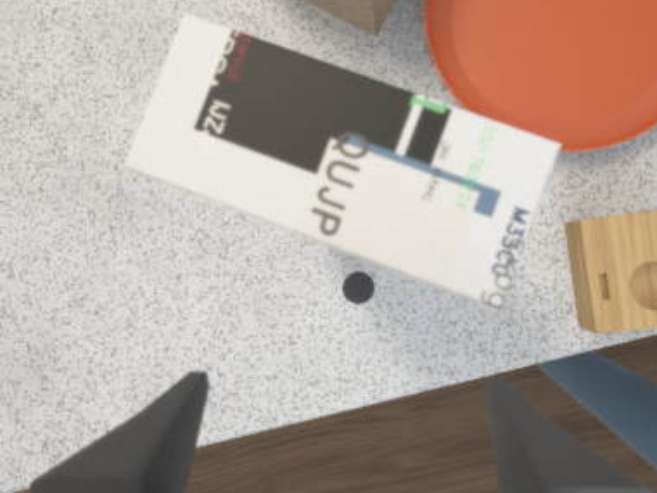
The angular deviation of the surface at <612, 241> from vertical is 90°.
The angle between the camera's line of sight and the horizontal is 82°.
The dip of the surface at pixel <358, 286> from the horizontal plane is 0°.
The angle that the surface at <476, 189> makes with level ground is 0°.
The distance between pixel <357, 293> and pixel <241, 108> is 264mm.
